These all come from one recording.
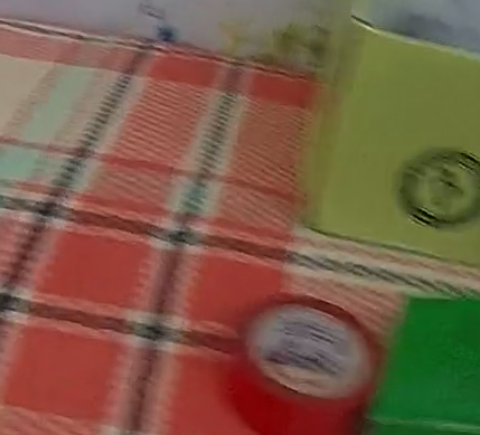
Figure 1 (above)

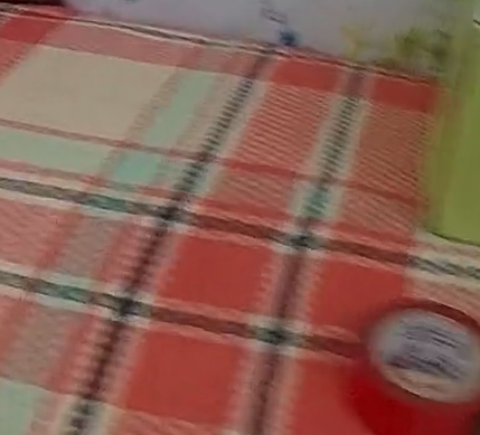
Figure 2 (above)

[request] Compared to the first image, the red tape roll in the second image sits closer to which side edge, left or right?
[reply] right
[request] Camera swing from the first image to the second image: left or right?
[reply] left
